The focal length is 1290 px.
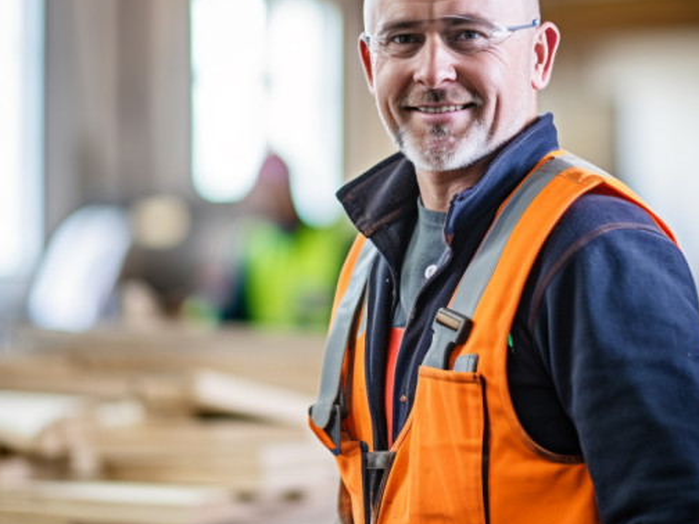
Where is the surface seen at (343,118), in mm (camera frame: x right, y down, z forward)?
(-79, -1830, 16465)

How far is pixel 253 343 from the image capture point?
5.18 m

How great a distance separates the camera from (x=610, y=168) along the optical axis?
21.1 metres

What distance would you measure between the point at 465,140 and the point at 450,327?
30 centimetres

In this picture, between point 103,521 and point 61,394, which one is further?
point 61,394

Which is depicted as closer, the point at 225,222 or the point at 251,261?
the point at 251,261

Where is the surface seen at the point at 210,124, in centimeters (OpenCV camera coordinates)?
(-153, -152, 1425)

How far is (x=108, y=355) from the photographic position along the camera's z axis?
4940 millimetres

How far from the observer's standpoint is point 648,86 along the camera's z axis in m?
22.2

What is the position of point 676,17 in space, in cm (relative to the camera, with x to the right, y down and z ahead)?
(483, -362, 1903)

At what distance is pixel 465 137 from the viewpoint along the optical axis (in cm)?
192

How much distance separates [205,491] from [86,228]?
25.9 feet

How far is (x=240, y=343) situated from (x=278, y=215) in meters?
2.32

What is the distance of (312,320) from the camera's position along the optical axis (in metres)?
7.25

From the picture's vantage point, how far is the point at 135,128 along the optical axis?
42.5 feet

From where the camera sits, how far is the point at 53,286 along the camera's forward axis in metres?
10.8

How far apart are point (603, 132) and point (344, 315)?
65.9ft

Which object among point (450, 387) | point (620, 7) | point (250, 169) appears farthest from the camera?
point (620, 7)

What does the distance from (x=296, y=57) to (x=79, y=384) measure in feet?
37.6

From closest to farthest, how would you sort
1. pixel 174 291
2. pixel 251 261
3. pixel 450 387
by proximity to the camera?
pixel 450 387 → pixel 251 261 → pixel 174 291

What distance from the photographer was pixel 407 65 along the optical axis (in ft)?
6.31

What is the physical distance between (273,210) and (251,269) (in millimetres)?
378

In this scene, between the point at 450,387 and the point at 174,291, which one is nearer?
the point at 450,387
